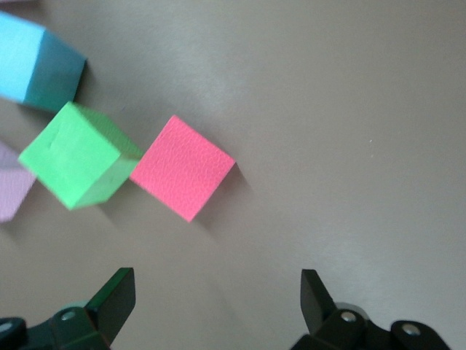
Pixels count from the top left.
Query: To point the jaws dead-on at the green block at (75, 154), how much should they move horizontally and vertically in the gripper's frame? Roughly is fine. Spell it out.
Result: twelve centimetres to the left, then eight centimetres up
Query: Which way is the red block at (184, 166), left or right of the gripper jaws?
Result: left
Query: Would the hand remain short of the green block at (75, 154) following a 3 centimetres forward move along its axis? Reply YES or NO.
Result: YES
